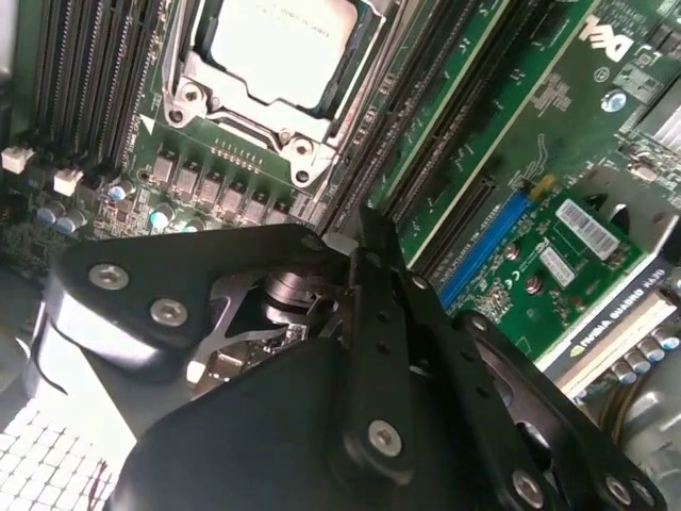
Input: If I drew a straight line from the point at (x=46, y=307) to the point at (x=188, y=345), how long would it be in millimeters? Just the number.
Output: 26
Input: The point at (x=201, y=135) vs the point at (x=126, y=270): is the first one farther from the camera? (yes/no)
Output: yes
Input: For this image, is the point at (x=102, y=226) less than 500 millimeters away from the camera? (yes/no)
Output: yes
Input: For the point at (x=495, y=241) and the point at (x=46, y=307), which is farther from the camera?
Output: point at (x=495, y=241)
